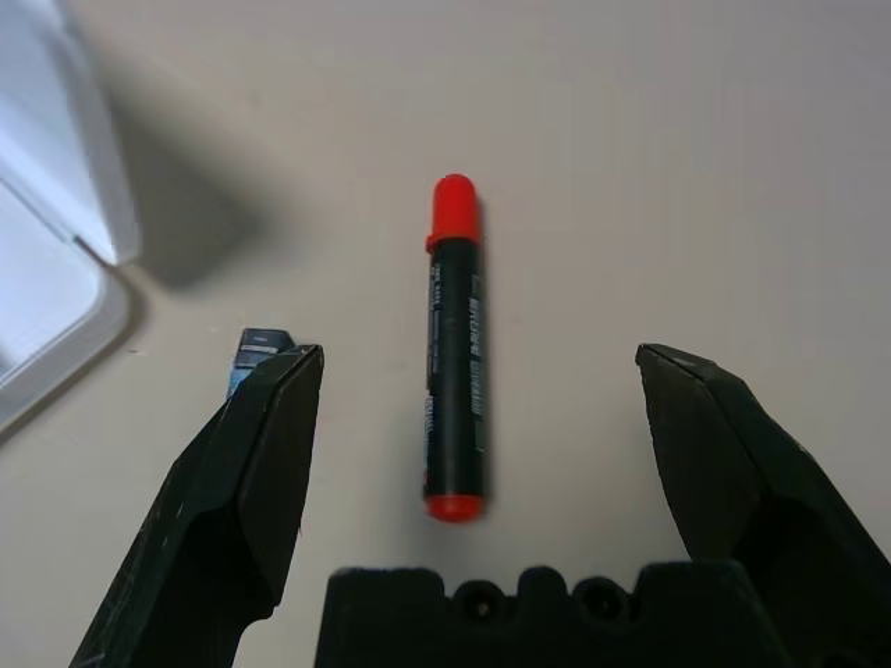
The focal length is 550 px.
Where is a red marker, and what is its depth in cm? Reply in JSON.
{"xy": [455, 350], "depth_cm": 17.7}
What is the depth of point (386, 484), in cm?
17.3
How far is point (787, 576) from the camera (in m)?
0.076
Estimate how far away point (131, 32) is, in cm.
26.6
